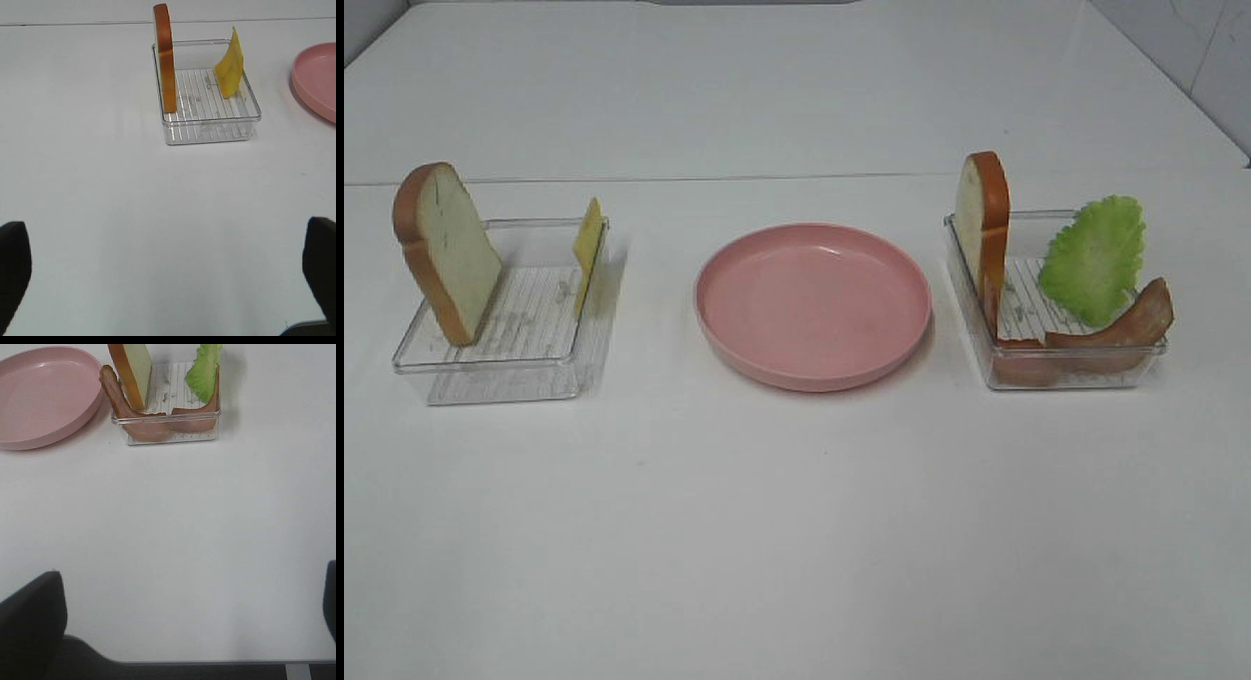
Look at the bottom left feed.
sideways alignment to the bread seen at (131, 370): Left: 6cm
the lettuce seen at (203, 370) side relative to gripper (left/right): Right
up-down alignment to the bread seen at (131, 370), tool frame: Up: 7cm
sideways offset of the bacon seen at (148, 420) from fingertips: Left: 4cm
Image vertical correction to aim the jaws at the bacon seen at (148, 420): Up
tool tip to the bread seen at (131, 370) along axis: 34cm
